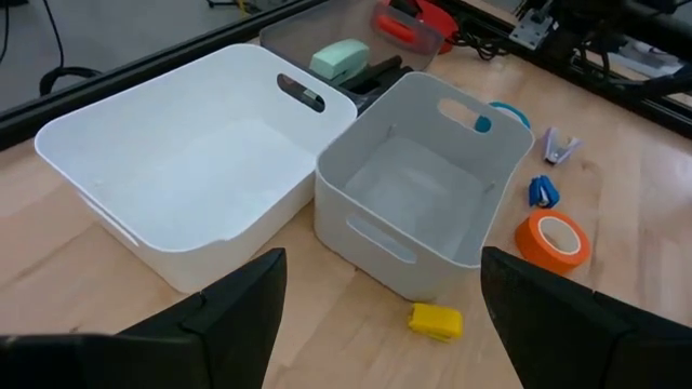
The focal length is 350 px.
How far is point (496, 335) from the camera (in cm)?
28.1
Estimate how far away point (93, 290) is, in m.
0.24
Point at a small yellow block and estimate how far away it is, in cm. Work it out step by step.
Pixel: (436, 320)
Opposite edges: (409, 317), (461, 327)
Span in the image = √((461 − 409)² + (327 − 317)²) = 53 px
Physical span ≈ 3.8 cm
Distance = focal length × physical span / span in the image = 350 × 3.8 / 53 = 25.1 cm
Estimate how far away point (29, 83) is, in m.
1.46
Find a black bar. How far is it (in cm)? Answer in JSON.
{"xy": [23, 120], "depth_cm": 29.5}
